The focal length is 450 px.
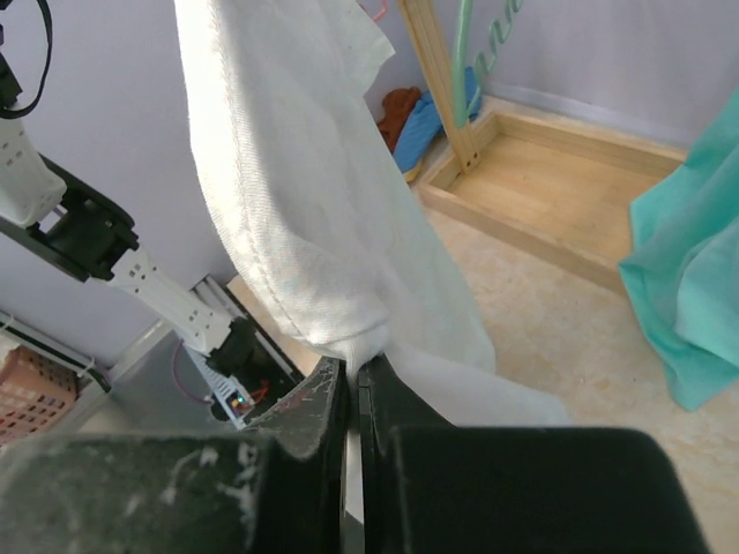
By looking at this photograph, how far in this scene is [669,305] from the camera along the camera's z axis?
0.52m

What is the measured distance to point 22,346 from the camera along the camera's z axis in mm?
822

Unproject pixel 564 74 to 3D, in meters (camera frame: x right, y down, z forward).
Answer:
(0.382, -0.405, 0.879)

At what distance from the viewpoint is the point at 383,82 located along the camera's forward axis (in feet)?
3.42

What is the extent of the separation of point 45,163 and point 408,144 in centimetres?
62.7

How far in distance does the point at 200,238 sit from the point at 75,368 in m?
0.35

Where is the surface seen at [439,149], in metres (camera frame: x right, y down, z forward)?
(0.147, -0.277, 0.953)

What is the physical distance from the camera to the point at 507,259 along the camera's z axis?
75.0cm

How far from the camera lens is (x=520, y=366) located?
25.23 inches

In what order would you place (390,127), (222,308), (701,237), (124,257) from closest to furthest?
(701,237) < (124,257) < (222,308) < (390,127)

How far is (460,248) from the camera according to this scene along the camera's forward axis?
0.80 metres

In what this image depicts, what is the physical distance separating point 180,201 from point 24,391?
45.1cm

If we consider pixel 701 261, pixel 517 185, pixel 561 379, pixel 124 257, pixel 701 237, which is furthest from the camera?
pixel 517 185

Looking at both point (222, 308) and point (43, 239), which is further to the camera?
point (222, 308)

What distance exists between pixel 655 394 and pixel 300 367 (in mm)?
524

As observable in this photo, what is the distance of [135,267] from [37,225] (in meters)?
0.11

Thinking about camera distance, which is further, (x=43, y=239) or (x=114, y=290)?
(x=114, y=290)

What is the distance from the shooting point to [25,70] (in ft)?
2.11

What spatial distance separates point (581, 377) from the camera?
0.60 meters

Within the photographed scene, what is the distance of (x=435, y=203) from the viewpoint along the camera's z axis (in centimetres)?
84.8

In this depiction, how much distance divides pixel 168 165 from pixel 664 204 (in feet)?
2.74

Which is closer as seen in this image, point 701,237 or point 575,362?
point 701,237

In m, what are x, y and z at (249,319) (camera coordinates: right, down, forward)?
(-0.234, 0.075, 0.887)
